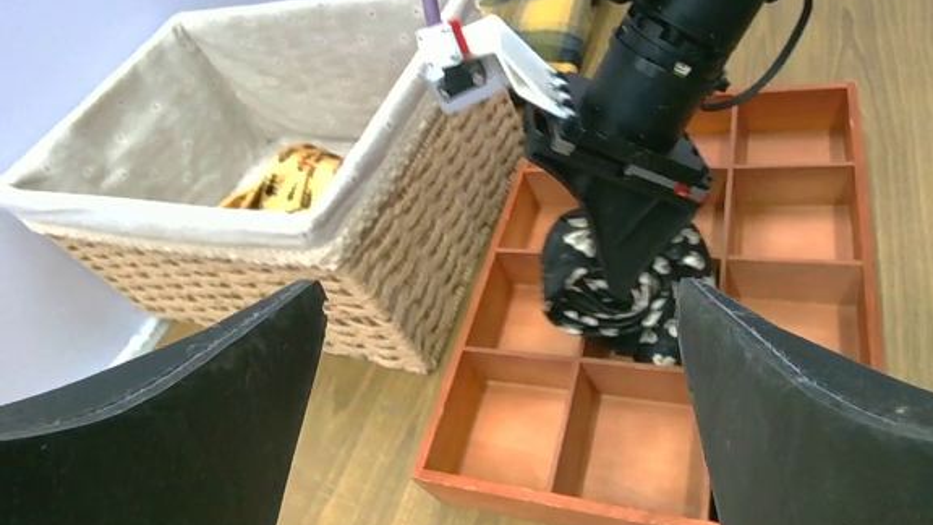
Quick check: fingertips to the wicker basket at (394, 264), along the approach axis, how far? Use a full sentence.
Answer: Moving straight along its axis, the tool tip reaches the level of the wicker basket after 0.174 m.
How much do the fingers need to go left or right to get in line with the wicker basket? Use a full sentence.
Answer: The sideways correction needed to align the end effector with the wicker basket is 0.082 m left.
Is the orange divided tray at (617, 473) within a radius of 0.2 m around the gripper fingertips? Answer yes or no.
Answer: No
I need to line up with the coiled black flower-dotted fabric necktie. How far sideways? Use a full sentence.
Answer: The off-center distance of the coiled black flower-dotted fabric necktie from the gripper centerline is 0.076 m right.
What is the projected distance from the fingertips to the coiled black flower-dotted fabric necktie along the approach direction? Use a full sentence.
Answer: Looking down the gripper's axis, the fingertips are behind the coiled black flower-dotted fabric necktie by 0.119 m.
